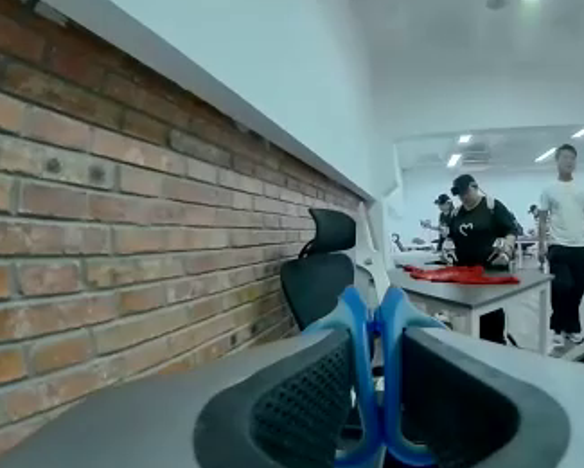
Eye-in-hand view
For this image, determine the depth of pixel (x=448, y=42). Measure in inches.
90.1 inches.

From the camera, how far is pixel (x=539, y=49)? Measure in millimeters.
1832 millimeters.

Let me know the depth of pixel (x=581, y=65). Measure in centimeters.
161.3 centimeters.

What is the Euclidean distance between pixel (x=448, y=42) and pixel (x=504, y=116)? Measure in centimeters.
110.4 centimeters.

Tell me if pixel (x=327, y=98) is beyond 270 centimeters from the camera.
No.

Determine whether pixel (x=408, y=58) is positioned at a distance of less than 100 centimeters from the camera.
No.

